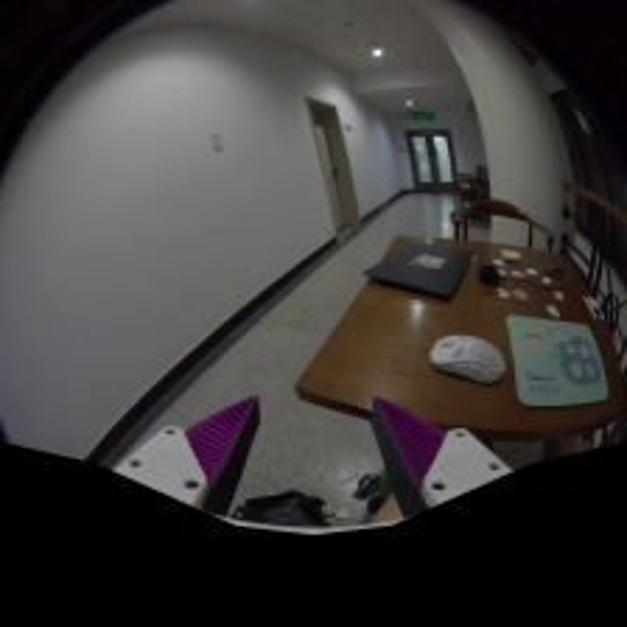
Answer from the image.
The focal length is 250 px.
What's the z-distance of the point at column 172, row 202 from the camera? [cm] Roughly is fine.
131 cm

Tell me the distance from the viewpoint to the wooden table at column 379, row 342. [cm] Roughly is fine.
41 cm

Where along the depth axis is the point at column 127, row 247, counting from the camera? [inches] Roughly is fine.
44 in

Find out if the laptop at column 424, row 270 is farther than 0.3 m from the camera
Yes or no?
Yes

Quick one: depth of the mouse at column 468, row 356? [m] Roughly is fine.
0.29 m

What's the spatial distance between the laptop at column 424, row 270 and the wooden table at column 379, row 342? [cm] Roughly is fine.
28 cm

